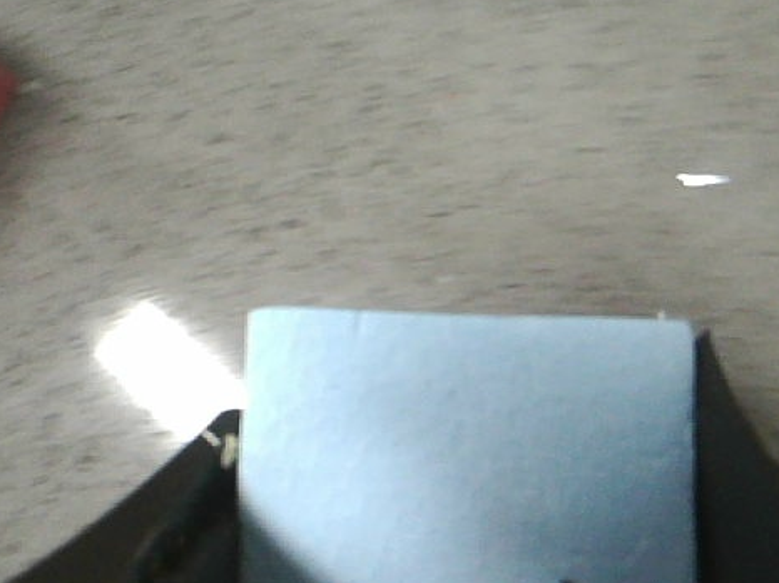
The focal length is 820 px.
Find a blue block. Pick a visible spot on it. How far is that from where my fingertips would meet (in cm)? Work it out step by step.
Where the fingertips would meet: pixel (463, 465), depth ≈ 11.7 cm
Blue block: pixel (468, 485), depth ≈ 9.2 cm
Forward = object depth − fingertip depth = 9.2 − 11.7 = -2.5 cm
Right of the fingertips ≈ 0.0 cm
Down from the fingertips ≈ -0.4 cm
Distance = √(forward² + right² + down²) = √((-2.5)² + 0.0² + (-0.4)²) = 2.5 cm
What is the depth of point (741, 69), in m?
0.235
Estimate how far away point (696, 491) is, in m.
0.098
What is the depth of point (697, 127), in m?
0.231
